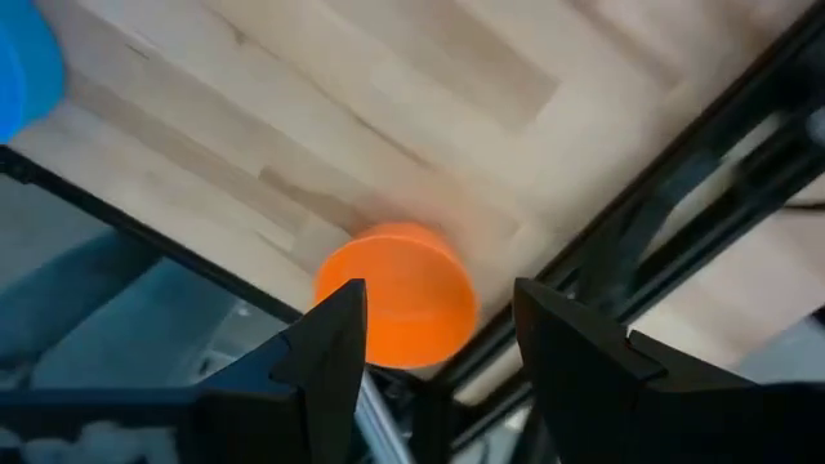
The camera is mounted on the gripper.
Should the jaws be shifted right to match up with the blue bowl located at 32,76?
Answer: No
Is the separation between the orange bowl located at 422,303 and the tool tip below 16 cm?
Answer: No
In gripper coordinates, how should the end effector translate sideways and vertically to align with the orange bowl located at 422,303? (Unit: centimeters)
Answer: Left by 0.2 cm, then down by 11.5 cm
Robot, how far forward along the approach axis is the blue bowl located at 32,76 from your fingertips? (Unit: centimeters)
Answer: 18.0 cm
